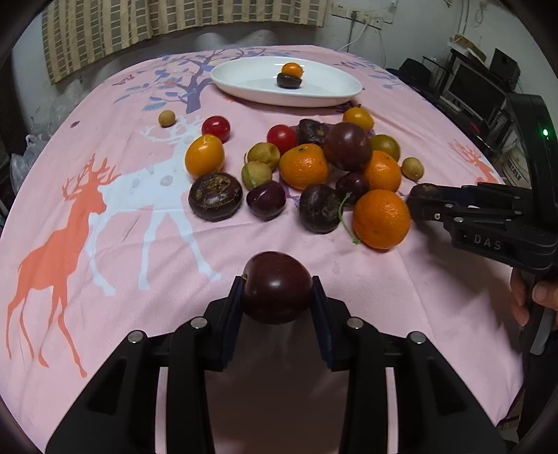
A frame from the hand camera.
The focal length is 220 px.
Q: Camera distance of the glossy dark-red round plum seen at (277, 286)? I need it in meters.
A: 0.09
Q: which of the white oval plate seen at (243, 87) and the pink deer-print tablecloth seen at (104, 244) does the camera see from farther away
A: white oval plate
Q: Of the point at (275, 92) and the point at (118, 202), which one is farther from the camera?
A: point at (275, 92)
Q: Guess how far the point at (214, 310) is from the lens. I need it in meters.
A: 0.09
Q: Please report the distance between the lens and the point at (289, 356). I need it in meters.
A: 0.11
Q: Work out how far the point at (453, 277) is from the camera's viewpoint. I need it in meters.
A: 0.14
